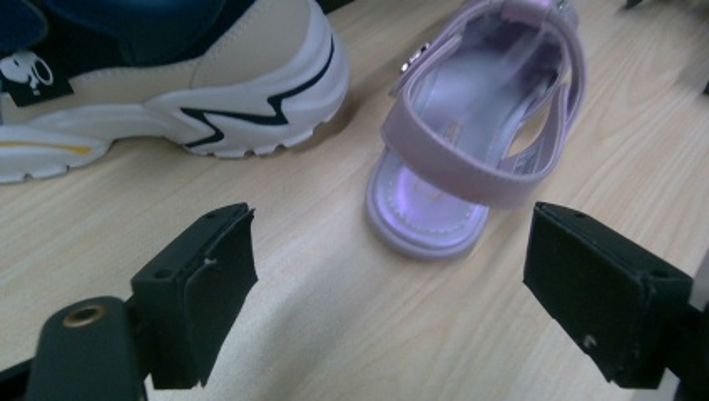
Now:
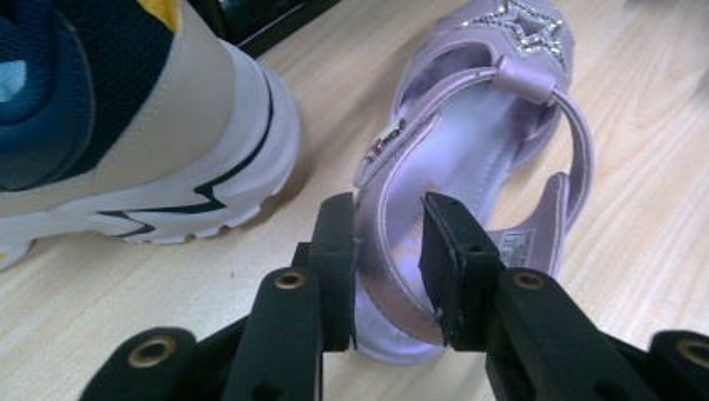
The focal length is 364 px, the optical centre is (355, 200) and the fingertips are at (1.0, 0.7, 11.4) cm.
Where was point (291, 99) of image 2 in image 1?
[343, 49]
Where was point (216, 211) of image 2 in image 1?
[278, 126]
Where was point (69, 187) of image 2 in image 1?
[176, 73]
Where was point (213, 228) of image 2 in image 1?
[271, 145]
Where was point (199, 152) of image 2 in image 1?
[279, 63]
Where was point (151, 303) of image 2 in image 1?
[211, 204]
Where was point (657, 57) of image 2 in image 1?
[643, 54]
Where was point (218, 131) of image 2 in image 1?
[295, 48]
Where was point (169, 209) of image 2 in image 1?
[242, 116]
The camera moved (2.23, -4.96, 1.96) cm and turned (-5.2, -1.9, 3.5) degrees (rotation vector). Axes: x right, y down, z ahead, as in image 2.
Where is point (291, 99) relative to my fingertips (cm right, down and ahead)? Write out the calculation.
Same point in image 1: (343, 49)
Lens distortion: small
With the camera's turn undone = (343, 49) rotated by (5.2, 1.9, -3.5) degrees = (344, 10)
Parallax in y = 10 - 99 = -89 px
Pixels from centre = 10 - 200 = -190 px
Depth = (focal length * move down - pixels from centre * move ahead) / parallax = (364 * (-4.96) - (-190) * 1.96) / (-89) = (-1805.44 - (-372.4)) / (-89) = -1433.04 / (-89) = 16.1 cm
Right of the camera = (x - centre x) * depth / focal length = (291 - 355) * 16.1 / 364 = -2.8 cm
Down from the camera = (y - centre y) * depth / focal length = (99 - 200) * 16.1 / 364 = -4.5 cm
Offset = (right, down, depth) - fingertips = (-2.8, -4.5, 16.1) - (1.0, 0.7, 11.4) = (-3.8, -5.2, 4.7) cm
Between the fingers? no
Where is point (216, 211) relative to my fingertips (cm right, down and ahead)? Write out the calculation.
Same point in image 1: (278, 126)
Lens distortion: small
With the camera's turn undone = (278, 126) rotated by (5.2, 1.9, -3.5) degrees = (284, 96)
Parallax in y = 96 - 211 = -115 px
Pixels from centre = 96 - 200 = -104 px
Depth = (focal length * move down - pixels from centre * move ahead) / parallax = (364 * (-4.96) - (-104) * 1.96) / (-115) = (-1805.44 - (-203.84)) / (-115) = -1601.6 / (-115) = 13.9 cm
Right of the camera = (x - centre x) * depth / focal length = (216 - 355) * 13.9 / 364 = -5.3 cm
Down from the camera = (y - centre y) * depth / focal length = (211 - 200) * 13.9 / 364 = 0.4 cm
Offset = (right, down, depth) - fingertips = (-5.3, 0.4, 13.9) - (1.0, 0.7, 11.4) = (-6.3, -0.3, 2.5) cm
Between the fingers? no
